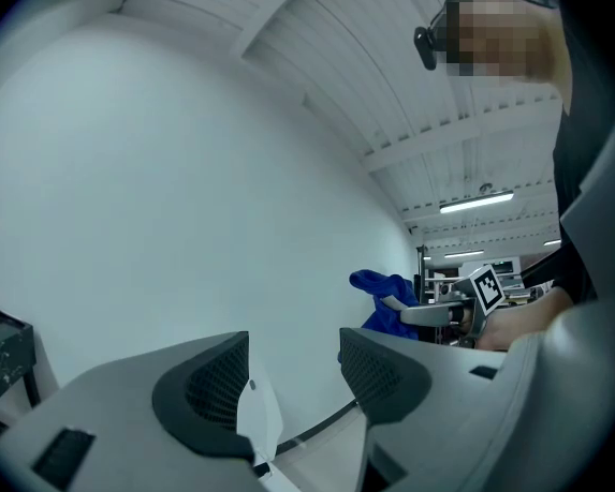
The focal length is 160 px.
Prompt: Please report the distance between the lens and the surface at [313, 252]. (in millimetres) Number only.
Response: 854

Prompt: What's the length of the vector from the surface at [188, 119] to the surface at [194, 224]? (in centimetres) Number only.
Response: 51.3

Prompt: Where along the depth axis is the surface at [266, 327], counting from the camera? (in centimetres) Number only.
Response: 58.7

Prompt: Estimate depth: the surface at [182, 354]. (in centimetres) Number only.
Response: 4.7

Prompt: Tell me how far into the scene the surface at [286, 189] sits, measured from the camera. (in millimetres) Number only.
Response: 824

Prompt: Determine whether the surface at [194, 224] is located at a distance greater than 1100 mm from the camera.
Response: no

